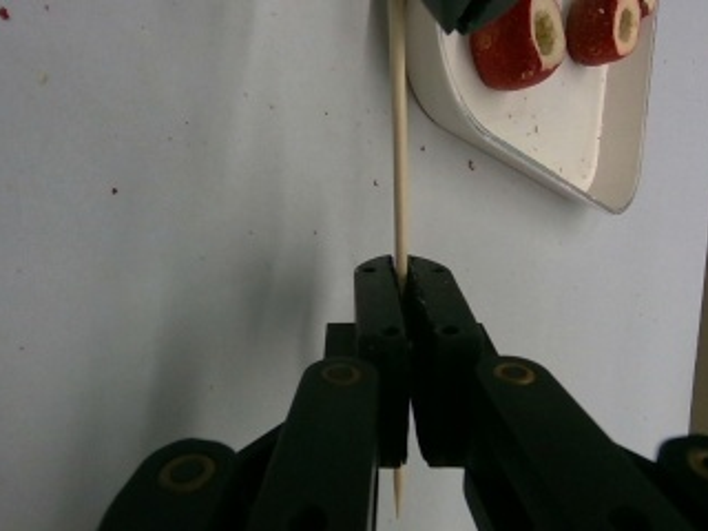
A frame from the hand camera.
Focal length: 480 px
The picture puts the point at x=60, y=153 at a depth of 8.3 cm.
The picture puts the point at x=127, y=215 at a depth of 9.0 cm.
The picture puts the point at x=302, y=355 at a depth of 11.9 cm.
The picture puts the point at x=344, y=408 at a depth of 6.1 cm.
